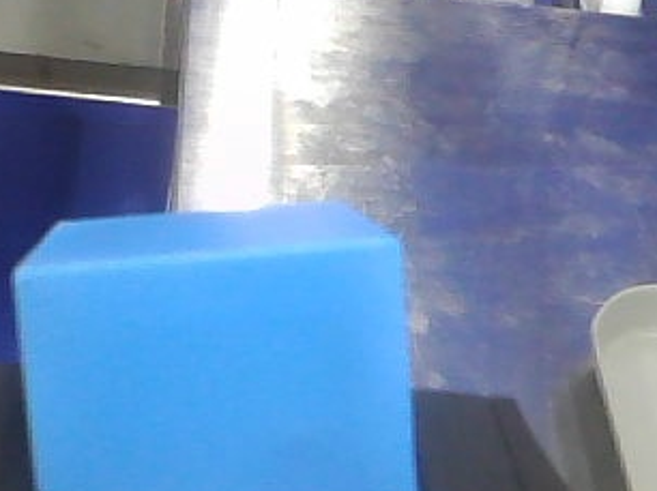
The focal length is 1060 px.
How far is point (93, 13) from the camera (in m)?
0.546
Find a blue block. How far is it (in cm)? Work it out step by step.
Location: (217, 365)
Opposite edges: (33, 431), (409, 392)
Span in the image = sqrt((409 - 33)^2 + (431 - 392)^2) = 378 px
True span: about 3.4 cm
Depth = focal length * true span / span in the image = 1060 * 3.4 / 378 = 9.5 cm
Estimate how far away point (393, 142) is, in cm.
44.1
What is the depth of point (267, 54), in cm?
47.2
